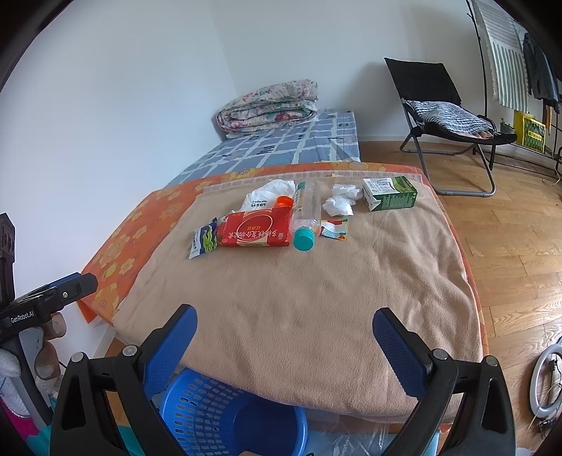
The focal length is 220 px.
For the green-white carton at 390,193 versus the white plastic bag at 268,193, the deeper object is the white plastic bag.
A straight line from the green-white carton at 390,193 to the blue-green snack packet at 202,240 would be 39.3 centimetres long.
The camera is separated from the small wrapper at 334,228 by 39.4 centimetres.
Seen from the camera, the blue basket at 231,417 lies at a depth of 40.4 centimetres.
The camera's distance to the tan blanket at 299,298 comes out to 30.7 centimetres.
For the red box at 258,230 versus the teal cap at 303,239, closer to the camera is the teal cap.
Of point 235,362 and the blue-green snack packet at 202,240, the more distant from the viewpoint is the blue-green snack packet at 202,240.
